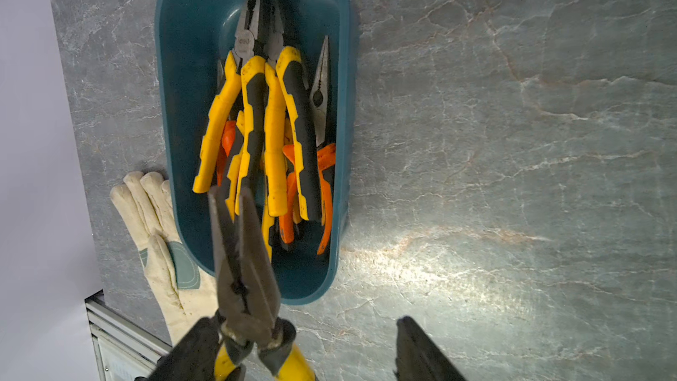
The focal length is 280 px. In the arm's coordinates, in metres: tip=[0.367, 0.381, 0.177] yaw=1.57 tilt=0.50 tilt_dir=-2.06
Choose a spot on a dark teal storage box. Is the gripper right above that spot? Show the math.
Dark teal storage box: at (186, 19)
Where the gripper would land: (388, 196)
Offset right in the picture ≈ -0.168 m
Offset up in the picture ≈ 0.136 m
Picture right, in the arm's axes = (cos(yaw), sin(yaw)) = (cos(1.57), sin(1.57)) = (0.001, 1.000)
Picture up, in the arm's axes = (-sin(yaw), cos(yaw)) = (-1.000, 0.001)
Move = offset right · picture right + offset up · picture up = -0.168 · (0.001, 1.000) + 0.136 · (-1.000, 0.001) = (-0.136, -0.168) m
Goal = tip + move = (0.367, 0.381) + (-0.136, -0.168) = (0.231, 0.213) m
Length of the move = √((-0.136)² + (-0.168)²) = 0.216 m
Lined up (within 0.02 m)? 0.216 ≥ 0.02, so no
